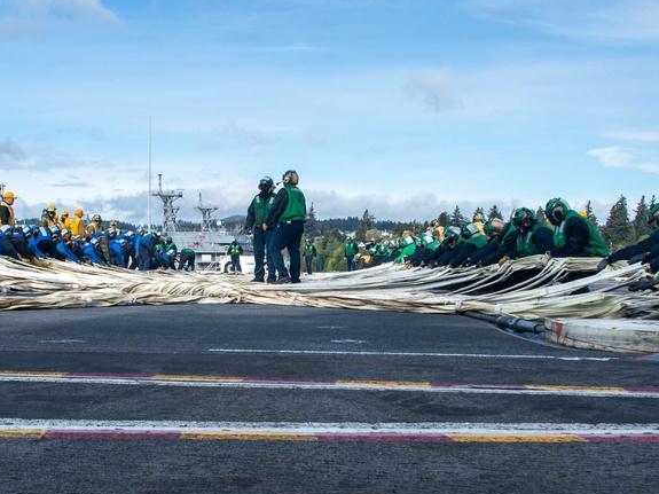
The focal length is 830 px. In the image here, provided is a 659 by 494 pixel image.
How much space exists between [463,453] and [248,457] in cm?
77

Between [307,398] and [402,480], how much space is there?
1376 mm

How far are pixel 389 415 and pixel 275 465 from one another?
36.6 inches

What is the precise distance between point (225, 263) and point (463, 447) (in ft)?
134

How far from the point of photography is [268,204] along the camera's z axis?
1820 cm

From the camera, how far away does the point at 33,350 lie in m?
5.82

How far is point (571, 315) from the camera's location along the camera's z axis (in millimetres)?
8601

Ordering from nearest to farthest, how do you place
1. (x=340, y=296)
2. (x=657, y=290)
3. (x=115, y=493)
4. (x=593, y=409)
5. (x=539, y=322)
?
(x=115, y=493), (x=593, y=409), (x=539, y=322), (x=657, y=290), (x=340, y=296)

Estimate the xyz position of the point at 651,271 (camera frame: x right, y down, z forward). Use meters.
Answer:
(3.91, 0.30, 10.16)

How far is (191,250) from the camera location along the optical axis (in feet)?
157

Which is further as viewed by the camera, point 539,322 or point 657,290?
point 657,290

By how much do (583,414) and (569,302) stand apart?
5.15 metres

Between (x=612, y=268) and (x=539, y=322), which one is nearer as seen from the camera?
(x=539, y=322)

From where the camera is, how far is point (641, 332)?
20.9 feet

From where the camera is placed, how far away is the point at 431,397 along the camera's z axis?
404 centimetres

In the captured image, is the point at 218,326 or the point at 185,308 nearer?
the point at 218,326

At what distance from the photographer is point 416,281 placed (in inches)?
474

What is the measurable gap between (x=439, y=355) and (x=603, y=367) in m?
1.14

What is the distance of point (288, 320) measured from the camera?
9.07 m

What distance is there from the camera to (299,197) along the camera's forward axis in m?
16.0

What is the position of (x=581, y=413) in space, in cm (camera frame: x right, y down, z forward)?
(111, 74, 369)

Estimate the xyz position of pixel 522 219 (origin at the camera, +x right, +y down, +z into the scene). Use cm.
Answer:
(341, -48, 1479)

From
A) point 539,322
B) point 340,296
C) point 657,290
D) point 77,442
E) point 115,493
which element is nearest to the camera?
point 115,493
